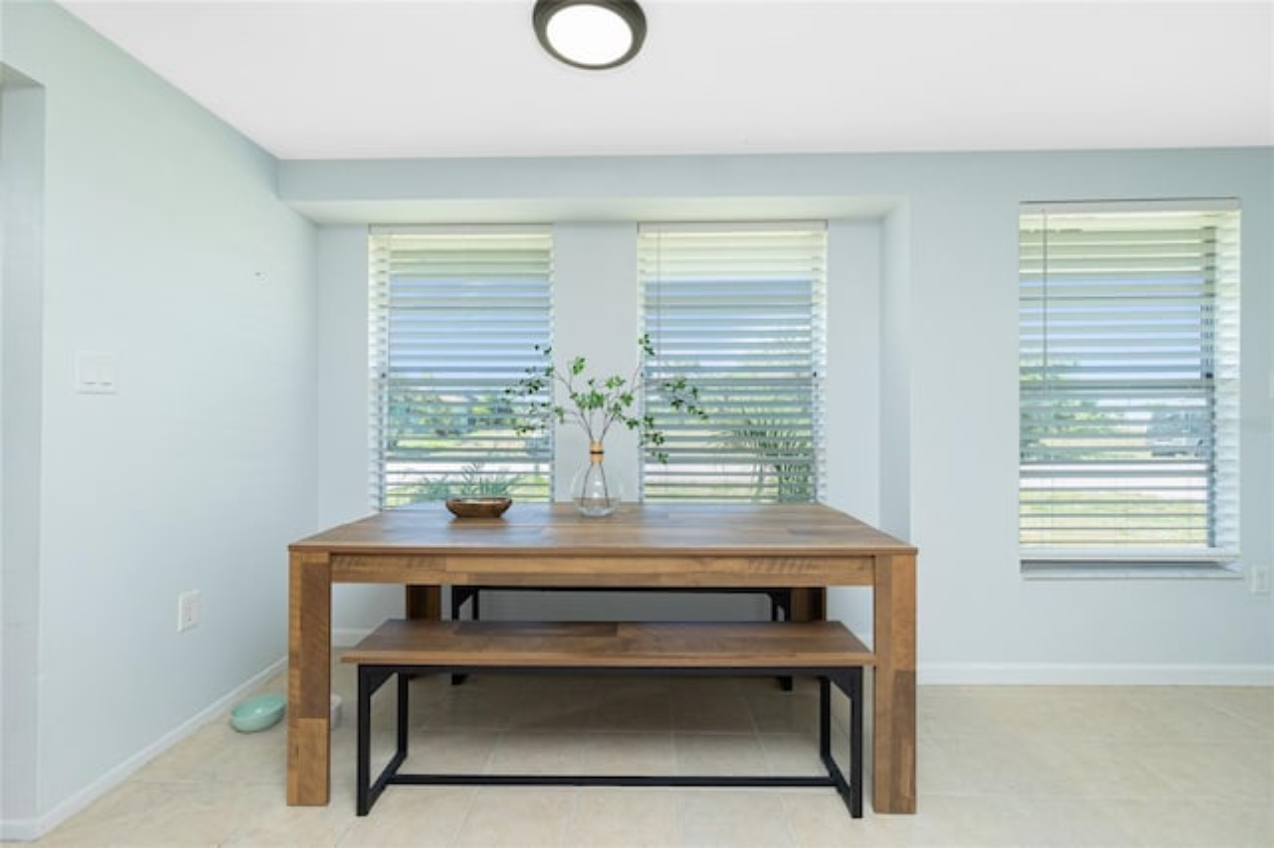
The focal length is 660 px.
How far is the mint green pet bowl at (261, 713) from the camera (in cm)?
239.6
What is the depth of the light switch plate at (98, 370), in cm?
196.1
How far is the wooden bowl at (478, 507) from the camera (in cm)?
238.9
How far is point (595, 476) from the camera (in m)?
2.445
